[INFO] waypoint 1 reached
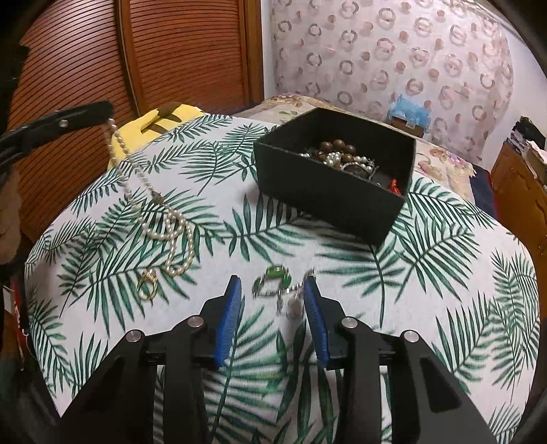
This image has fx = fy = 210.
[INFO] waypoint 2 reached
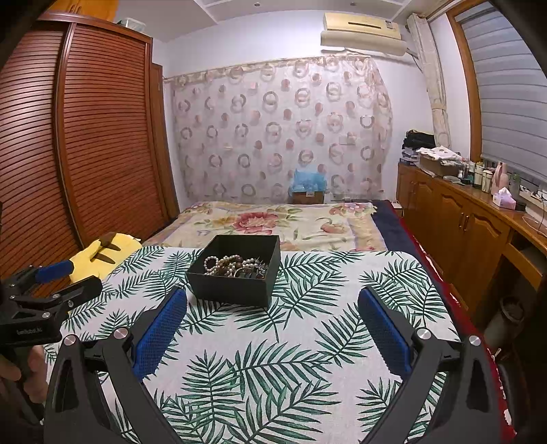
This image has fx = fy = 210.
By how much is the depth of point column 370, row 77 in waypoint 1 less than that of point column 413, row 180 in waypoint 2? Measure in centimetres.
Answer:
25.0 centimeters
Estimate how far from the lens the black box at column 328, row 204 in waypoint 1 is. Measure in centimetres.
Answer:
approximately 16.4 centimeters
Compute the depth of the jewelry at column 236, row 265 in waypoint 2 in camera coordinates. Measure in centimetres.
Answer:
approximately 35.4 centimeters
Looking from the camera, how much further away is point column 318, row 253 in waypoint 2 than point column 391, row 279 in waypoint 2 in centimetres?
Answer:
approximately 9.4 centimeters
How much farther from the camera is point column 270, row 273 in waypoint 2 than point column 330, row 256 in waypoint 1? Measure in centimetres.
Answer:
15.4 centimeters
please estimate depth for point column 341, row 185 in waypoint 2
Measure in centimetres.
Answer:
approximately 206.0 centimeters
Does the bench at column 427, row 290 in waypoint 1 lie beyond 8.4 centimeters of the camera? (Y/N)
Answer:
Y
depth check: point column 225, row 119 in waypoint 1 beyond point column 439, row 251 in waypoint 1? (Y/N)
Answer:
Y
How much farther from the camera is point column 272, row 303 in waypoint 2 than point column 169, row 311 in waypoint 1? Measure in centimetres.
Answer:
17.8 centimeters
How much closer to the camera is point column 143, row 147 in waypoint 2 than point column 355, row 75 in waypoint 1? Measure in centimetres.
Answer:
31.3 centimeters
